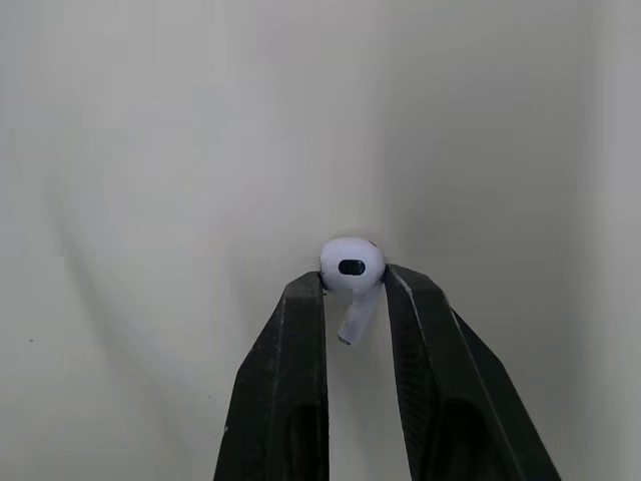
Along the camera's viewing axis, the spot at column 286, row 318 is 7.3 cm out.
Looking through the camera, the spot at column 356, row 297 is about 9.6 cm away.
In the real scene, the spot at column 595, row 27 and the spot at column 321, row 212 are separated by 7.4 cm, point to point.
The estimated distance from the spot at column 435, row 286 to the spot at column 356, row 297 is 2.4 cm.
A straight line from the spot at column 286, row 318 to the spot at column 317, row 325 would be 0.6 cm long.
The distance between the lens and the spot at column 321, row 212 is 10.3 cm.
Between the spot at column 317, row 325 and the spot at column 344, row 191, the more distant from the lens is the spot at column 344, row 191.
